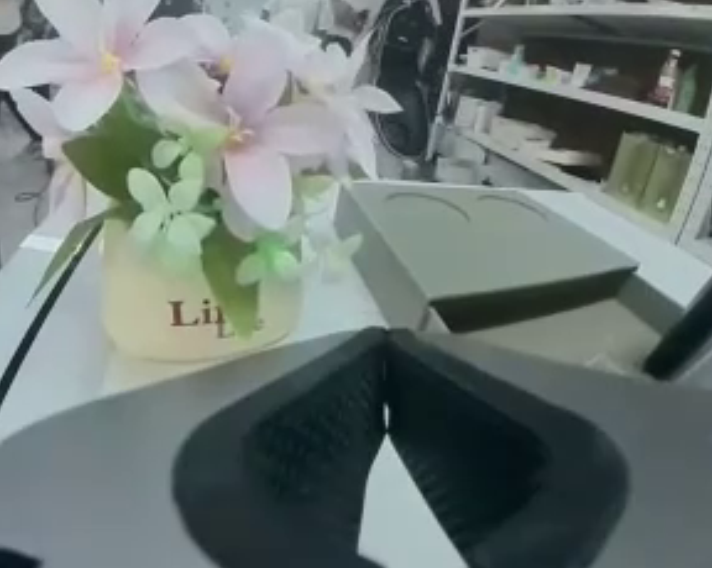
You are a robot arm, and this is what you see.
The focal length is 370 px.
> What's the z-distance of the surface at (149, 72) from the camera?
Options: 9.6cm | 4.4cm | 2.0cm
9.6cm
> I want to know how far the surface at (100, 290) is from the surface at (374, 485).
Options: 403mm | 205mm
205mm
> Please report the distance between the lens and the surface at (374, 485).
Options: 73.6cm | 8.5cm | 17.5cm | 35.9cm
17.5cm
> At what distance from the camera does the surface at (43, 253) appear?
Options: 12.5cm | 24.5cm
24.5cm
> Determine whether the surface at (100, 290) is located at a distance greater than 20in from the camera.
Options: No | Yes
No
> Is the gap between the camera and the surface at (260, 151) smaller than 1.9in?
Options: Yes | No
No
